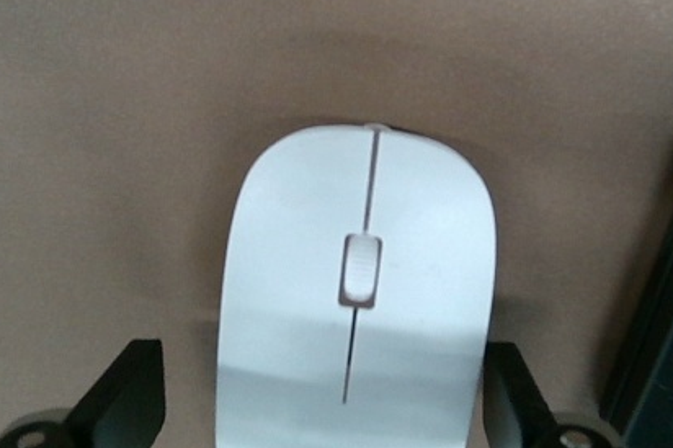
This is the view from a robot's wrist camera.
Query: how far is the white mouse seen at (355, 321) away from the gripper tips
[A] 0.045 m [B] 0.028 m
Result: A
